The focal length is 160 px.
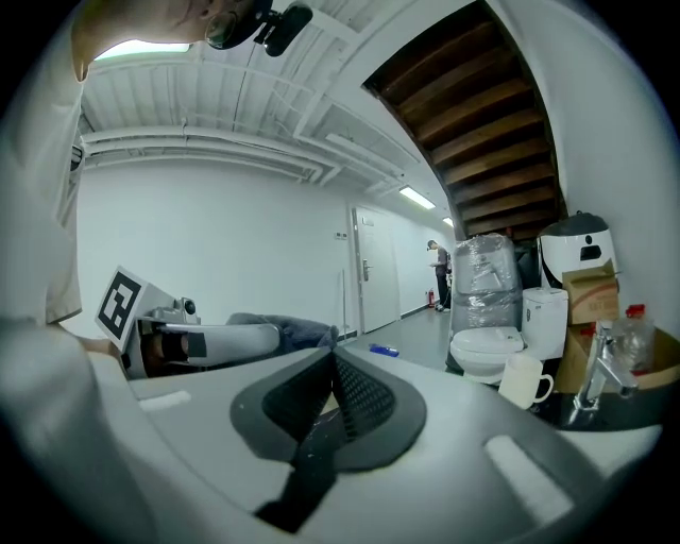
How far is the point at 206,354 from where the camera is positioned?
0.326 feet

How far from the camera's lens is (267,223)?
67.94 inches

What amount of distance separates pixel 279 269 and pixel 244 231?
0.570m

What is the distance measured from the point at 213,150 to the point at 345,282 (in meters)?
2.331

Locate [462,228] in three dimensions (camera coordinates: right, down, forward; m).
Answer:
(1.619, -0.498, 1.714)

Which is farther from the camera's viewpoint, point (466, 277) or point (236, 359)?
point (466, 277)

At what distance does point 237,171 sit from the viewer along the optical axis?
1564mm

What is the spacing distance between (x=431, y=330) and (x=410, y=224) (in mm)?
2296

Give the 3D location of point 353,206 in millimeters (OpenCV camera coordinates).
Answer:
(277, -982, 2472)

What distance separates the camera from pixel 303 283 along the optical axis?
1884mm

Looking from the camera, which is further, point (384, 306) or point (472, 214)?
point (384, 306)

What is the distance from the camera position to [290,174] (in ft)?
5.998

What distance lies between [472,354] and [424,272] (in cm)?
311.4

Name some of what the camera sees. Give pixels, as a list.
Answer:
- blue pump [384,350]

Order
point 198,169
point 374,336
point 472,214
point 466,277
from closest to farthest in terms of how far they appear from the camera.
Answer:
point 466,277
point 198,169
point 472,214
point 374,336

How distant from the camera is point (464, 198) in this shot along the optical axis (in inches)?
56.08

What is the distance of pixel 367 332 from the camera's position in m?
2.294

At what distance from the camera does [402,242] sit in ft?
10.064
